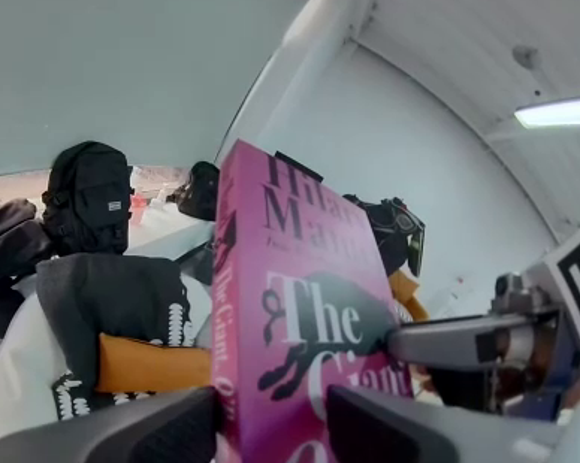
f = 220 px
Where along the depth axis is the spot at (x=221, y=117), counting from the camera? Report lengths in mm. 1509
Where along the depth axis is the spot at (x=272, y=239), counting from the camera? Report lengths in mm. 116
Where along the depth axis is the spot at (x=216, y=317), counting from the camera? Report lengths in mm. 95
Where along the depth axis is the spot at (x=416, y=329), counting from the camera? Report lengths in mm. 133
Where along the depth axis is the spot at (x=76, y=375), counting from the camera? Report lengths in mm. 346
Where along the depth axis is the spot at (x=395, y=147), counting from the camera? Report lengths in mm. 2620
